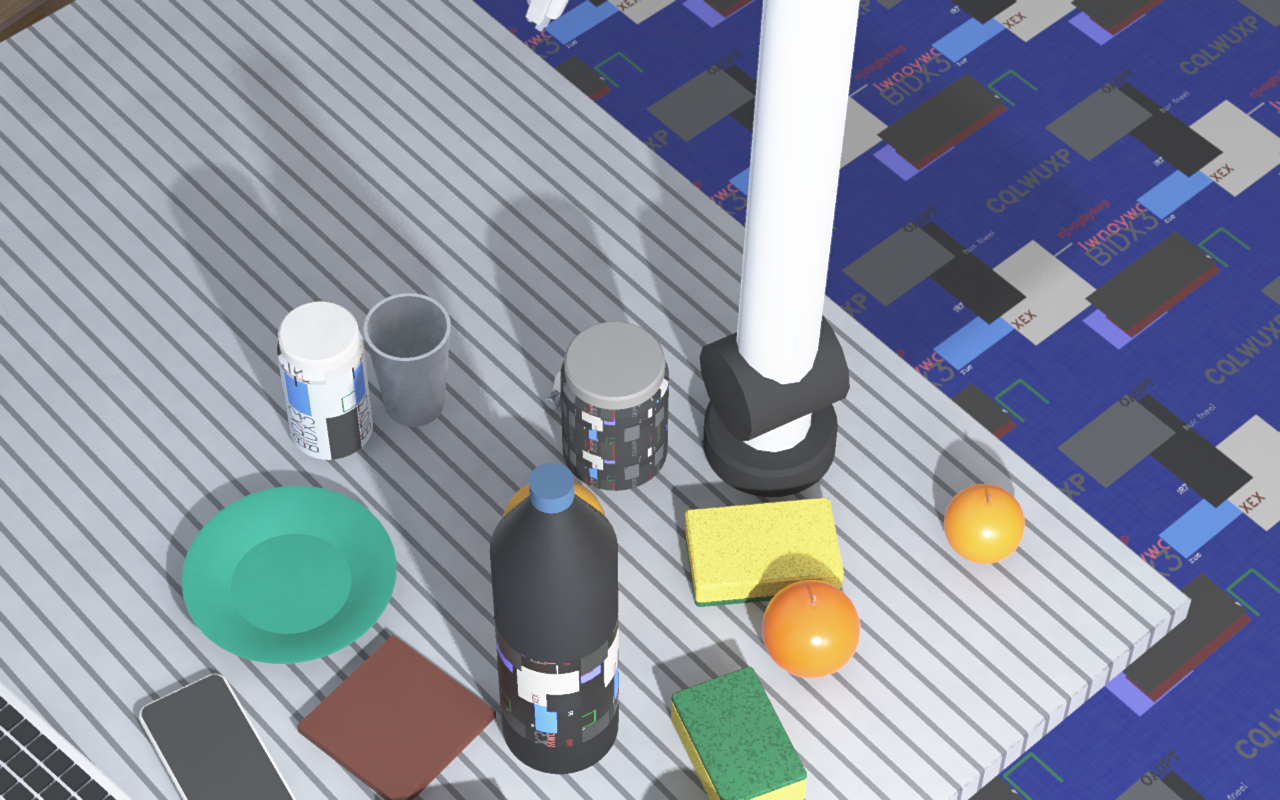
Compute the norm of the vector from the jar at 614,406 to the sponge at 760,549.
16 cm
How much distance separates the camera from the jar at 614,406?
212 cm
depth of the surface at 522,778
205 cm
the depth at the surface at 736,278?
234 cm
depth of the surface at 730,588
212 cm
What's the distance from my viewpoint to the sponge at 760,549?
214 cm
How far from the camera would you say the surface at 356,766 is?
204 cm
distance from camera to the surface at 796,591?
207 cm
